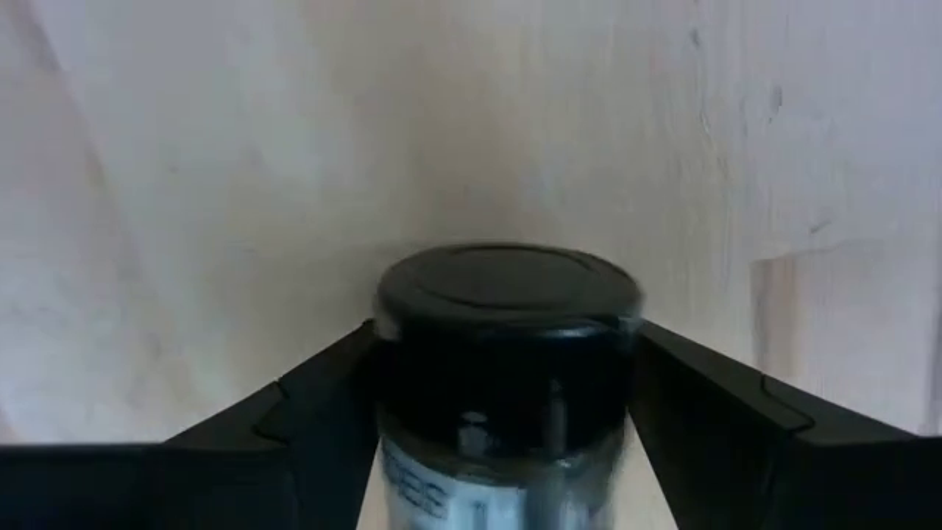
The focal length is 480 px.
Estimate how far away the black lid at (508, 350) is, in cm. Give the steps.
True size ≈ 4.1 cm
Edge pixels: (386, 350), (626, 350)
Apparent size = 626 - 386 = 240 px
Distance from the camera = focal length * true size / apparent size = 480 * 4.1 / 240 = 8.2 cm
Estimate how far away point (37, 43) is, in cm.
8.9
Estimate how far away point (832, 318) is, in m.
0.111
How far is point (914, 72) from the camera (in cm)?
9.6
